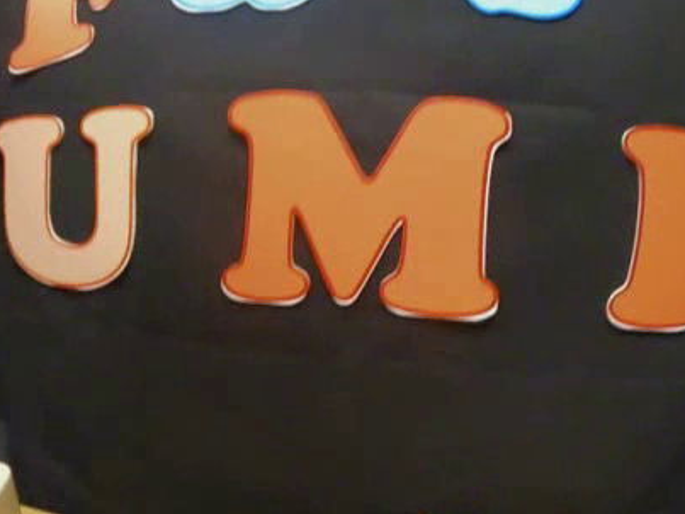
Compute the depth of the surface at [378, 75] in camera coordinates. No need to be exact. ~65 cm
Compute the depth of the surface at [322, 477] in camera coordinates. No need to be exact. ~72 cm
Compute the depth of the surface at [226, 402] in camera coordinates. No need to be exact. ~73 cm
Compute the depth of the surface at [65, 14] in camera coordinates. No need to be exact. ~71 cm
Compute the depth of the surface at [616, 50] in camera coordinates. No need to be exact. ~60 cm
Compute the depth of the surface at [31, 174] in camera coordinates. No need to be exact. ~74 cm
